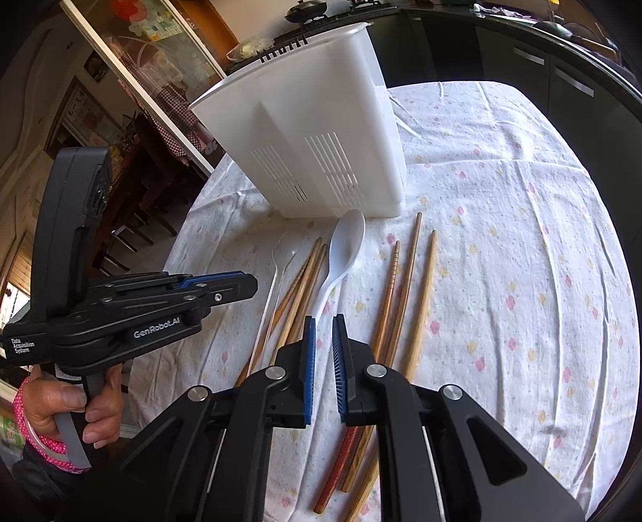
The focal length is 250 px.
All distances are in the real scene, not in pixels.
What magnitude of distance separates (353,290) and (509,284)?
4.87 inches

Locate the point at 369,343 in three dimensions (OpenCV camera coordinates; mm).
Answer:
(36, 56, 167)

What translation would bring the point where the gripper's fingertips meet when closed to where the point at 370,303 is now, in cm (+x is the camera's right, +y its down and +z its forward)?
(3.8, -0.8, 5.3)

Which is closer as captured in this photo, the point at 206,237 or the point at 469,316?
the point at 469,316

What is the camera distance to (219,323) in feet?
0.770

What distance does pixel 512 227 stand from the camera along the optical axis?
0.157 m

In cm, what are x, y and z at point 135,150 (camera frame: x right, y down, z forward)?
(-151.3, -94.4, 145.7)

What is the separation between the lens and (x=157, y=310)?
0.096 m

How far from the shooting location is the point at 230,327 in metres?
0.226

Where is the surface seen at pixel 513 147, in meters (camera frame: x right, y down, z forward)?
(0.215, -0.130, 0.187)

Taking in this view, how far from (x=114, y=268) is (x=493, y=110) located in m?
3.351

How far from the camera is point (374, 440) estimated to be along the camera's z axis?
0.429 feet

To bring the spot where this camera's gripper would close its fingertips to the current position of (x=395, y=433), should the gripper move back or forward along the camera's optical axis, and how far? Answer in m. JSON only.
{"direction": "back", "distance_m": 0.081}

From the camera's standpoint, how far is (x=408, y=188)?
0.219m

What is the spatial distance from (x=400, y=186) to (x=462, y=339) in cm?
12.4

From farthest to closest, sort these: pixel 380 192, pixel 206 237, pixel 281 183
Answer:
pixel 206 237 → pixel 281 183 → pixel 380 192

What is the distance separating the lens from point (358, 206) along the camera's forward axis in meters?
0.207

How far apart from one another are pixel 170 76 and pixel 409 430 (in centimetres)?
148.8

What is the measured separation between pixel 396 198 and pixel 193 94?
1.404 metres

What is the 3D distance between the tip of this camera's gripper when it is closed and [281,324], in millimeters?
84

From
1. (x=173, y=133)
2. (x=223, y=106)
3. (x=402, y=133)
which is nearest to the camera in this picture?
(x=223, y=106)

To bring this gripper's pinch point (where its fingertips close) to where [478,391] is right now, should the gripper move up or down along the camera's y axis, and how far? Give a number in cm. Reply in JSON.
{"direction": "down", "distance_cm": 4.4}

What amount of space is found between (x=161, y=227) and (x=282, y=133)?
2585mm

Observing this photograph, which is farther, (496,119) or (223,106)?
(496,119)

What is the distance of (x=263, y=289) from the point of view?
233 millimetres

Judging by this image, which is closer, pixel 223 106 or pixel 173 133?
pixel 223 106

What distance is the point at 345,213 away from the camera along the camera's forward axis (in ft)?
0.725
